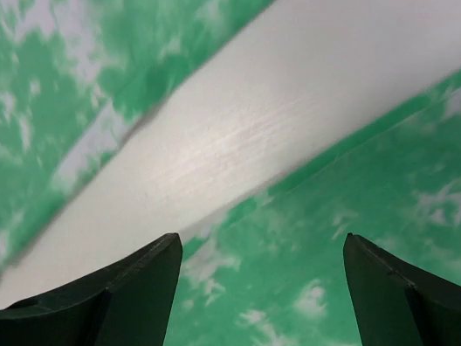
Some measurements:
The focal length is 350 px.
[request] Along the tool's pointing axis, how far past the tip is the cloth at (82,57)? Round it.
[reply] 6 in
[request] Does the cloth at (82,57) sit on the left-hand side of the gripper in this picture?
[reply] Yes
